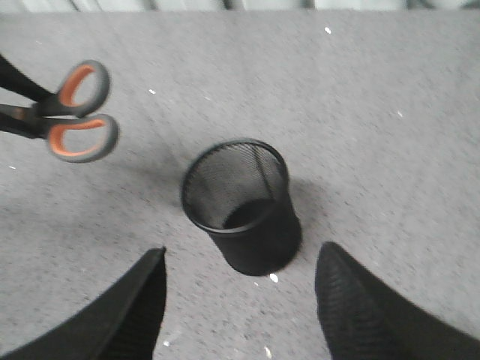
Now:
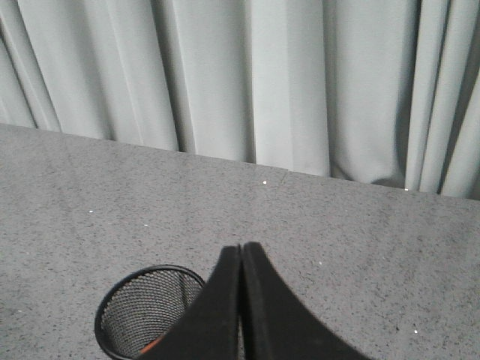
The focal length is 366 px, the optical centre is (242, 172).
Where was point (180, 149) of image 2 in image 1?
[226, 6]
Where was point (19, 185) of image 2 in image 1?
hidden
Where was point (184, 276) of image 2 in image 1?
[256, 147]
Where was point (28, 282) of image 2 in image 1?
[115, 165]
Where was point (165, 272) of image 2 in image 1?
[237, 146]
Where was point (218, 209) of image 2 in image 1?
[279, 70]
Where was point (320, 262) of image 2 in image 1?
[400, 113]
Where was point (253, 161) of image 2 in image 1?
[310, 5]
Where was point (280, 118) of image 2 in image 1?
out of view
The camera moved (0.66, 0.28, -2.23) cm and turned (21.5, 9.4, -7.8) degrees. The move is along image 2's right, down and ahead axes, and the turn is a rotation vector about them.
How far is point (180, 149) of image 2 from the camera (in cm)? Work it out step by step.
In image 1: (226, 6)
Lens distortion: small
Corrected for the turn = (226, 6) rotated by (-21.5, -9.4, 7.8) degrees = (181, 148)
Parallax in x = 181 − 180 = 1 px, too small to triangulate
Estimated depth ≈ 71.9 cm
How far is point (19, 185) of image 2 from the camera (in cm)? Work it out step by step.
In image 1: hidden, so can't triangulate
Estimated depth ≈ 61.1 cm
